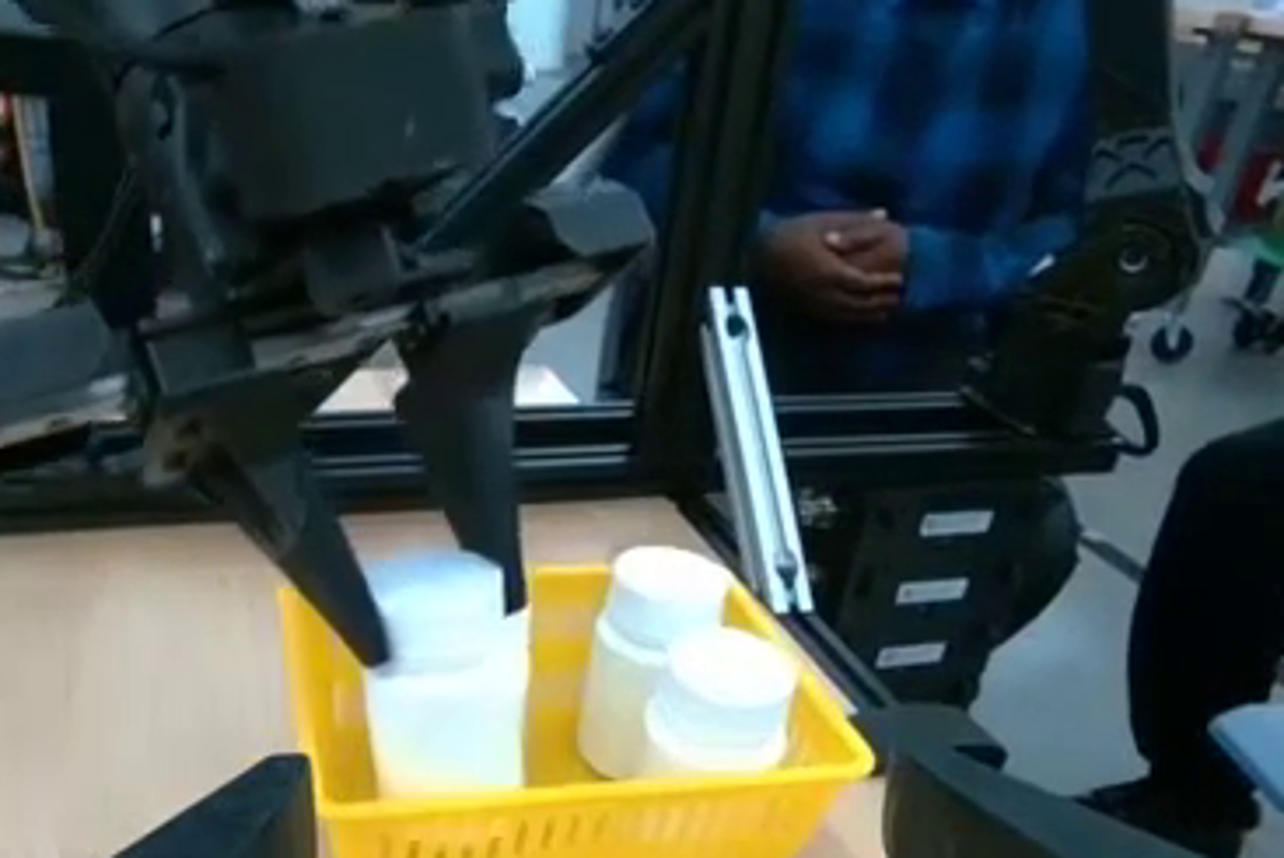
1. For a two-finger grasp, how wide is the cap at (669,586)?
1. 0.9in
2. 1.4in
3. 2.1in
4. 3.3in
2
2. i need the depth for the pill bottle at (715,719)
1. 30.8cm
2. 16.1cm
1
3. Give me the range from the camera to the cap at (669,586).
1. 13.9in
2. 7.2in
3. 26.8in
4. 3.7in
1
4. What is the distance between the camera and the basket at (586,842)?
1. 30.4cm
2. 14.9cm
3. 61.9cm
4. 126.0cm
1
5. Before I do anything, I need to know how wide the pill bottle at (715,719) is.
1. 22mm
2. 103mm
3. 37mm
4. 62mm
3
